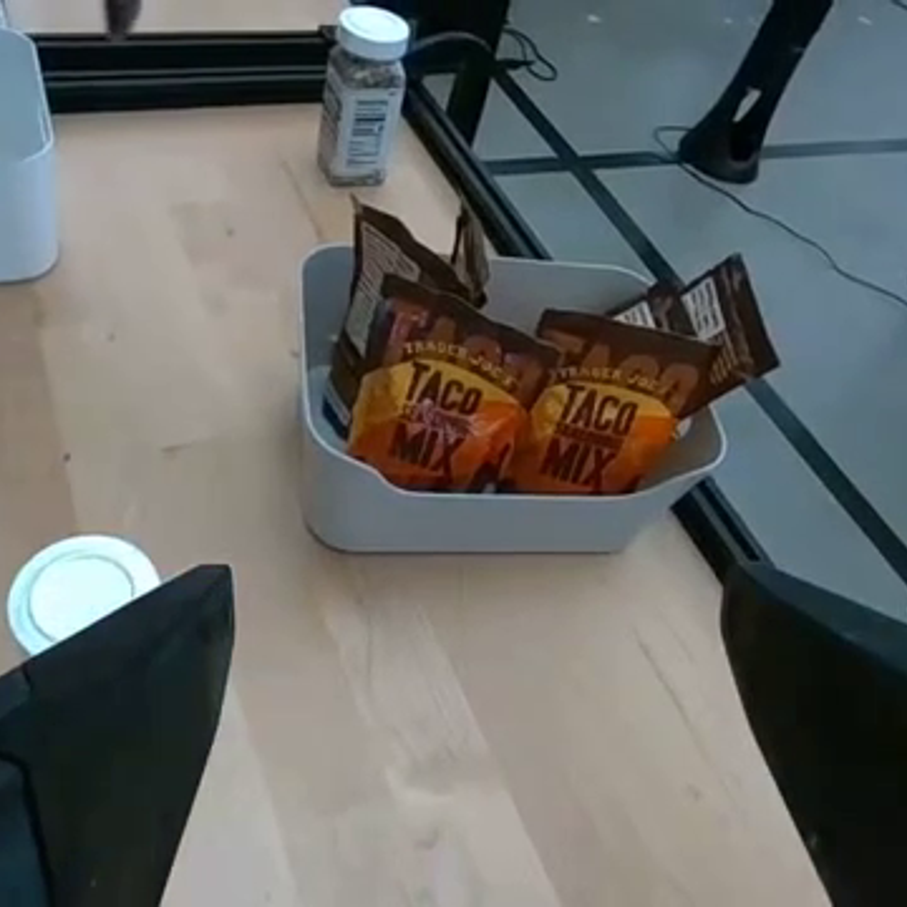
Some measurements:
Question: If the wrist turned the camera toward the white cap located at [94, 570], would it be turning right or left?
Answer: Left.

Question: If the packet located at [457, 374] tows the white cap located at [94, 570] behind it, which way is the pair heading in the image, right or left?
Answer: Right.

